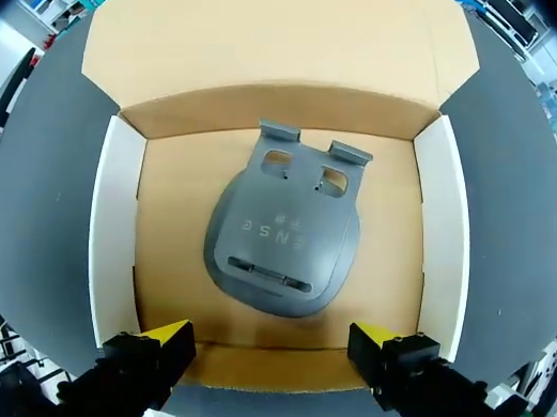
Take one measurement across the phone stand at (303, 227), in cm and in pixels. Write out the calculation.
Physical span ≈ 8.1 cm
Opposite edges: (217, 201), (357, 244)
Span in the image = √((357 - 217)² + (244 - 201)²) = 146 px
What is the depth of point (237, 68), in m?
0.08
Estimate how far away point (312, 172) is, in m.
0.10
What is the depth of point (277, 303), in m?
0.12
